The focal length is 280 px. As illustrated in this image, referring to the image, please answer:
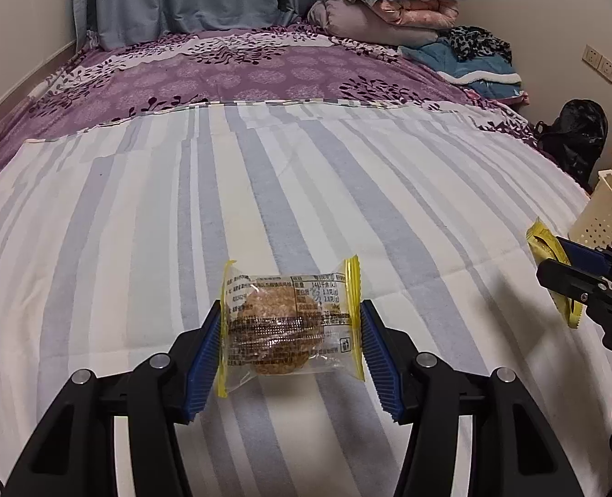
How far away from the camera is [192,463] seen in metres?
0.11

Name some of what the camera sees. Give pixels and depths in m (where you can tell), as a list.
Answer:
- purple floral cover [248,73]: 0.616 m
- black bag [578,133]
- round brown cookie [289,325]: 0.108 m
- striped sheet [134,234]: 0.203 m

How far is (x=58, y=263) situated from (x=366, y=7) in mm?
1350

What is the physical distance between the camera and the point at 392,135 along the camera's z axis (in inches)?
14.17

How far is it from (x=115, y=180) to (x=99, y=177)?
0.03 metres

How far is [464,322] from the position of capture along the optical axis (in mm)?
182

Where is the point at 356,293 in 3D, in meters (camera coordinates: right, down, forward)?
(0.022, 0.019, 0.121)

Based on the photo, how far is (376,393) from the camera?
0.487 feet

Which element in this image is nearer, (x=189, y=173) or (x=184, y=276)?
(x=184, y=276)

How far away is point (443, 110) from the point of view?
65.5 centimetres

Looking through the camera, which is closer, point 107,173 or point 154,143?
point 107,173

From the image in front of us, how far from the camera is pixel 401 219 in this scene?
24.0 cm

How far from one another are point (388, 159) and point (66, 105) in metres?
0.82

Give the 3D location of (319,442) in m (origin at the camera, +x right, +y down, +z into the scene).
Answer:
(0.009, 0.106, 0.128)

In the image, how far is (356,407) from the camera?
143 millimetres

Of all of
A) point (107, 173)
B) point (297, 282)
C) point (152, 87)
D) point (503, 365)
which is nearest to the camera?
point (297, 282)

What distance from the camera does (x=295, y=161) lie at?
286 mm

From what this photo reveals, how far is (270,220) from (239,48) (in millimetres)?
876
